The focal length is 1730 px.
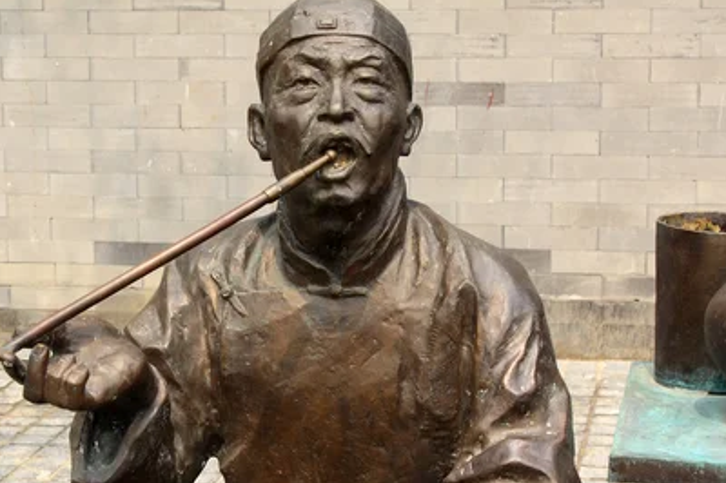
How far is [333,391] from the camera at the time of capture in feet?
11.4

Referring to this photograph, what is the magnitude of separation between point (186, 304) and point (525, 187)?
227 inches

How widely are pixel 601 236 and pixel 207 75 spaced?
227 centimetres

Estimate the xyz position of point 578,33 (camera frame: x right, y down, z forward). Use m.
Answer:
(1.11, -1.07, 9.02)

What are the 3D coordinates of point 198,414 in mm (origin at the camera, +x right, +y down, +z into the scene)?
(-342, 361, 3594)

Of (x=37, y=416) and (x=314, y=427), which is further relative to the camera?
(x=37, y=416)

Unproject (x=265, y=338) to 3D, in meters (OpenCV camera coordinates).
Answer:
(-0.20, 0.20, 3.50)

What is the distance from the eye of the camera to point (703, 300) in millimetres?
5508

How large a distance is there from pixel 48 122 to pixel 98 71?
0.40 metres

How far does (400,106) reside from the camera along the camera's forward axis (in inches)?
134

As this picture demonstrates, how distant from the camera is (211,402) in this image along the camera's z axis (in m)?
3.59

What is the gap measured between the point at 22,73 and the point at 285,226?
6213 mm

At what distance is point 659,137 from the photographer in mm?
9103

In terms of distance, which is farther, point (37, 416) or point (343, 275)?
point (37, 416)

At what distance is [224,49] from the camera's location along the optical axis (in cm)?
927

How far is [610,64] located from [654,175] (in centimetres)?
63

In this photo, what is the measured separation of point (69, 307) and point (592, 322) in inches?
256

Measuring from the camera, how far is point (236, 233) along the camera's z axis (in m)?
3.67

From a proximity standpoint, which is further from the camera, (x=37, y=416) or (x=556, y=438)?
(x=37, y=416)

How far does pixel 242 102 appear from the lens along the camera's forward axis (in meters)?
9.29

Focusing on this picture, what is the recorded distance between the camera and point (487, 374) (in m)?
3.47
